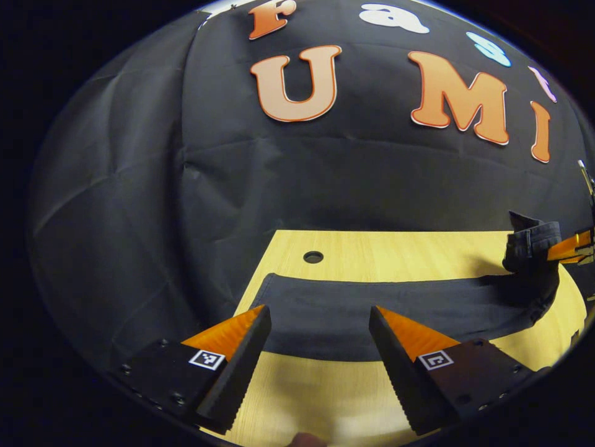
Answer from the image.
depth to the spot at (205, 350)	78 mm
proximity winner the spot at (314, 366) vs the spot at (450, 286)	the spot at (314, 366)
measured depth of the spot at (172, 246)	572 mm
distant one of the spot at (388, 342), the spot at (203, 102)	the spot at (203, 102)
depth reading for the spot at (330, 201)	644 mm
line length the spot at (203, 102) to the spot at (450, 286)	940 mm
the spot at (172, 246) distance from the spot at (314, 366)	584 mm
